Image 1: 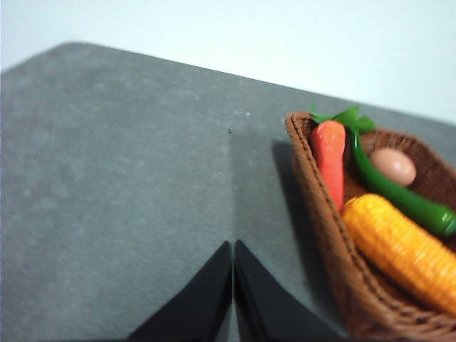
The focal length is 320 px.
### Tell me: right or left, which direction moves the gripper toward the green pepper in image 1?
Right

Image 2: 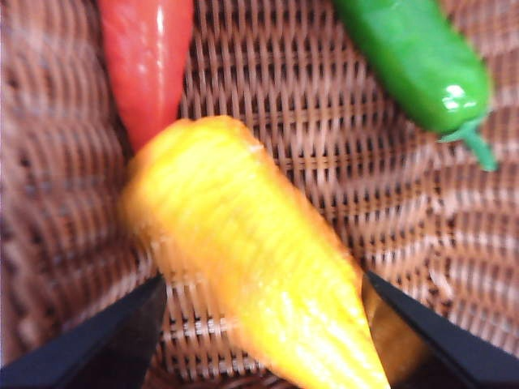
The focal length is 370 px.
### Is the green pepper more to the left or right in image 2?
Right

